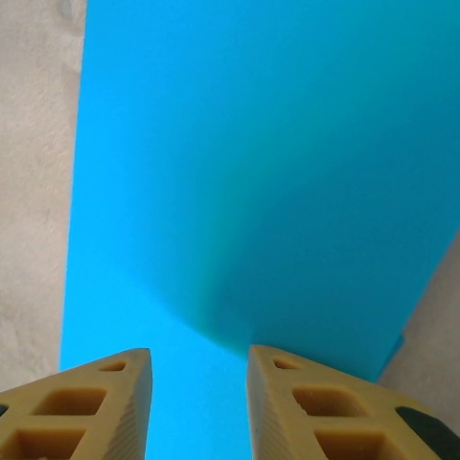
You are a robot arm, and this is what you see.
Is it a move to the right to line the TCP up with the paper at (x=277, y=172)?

yes

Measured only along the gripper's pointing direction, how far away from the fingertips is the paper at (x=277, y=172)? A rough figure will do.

About 1 cm.

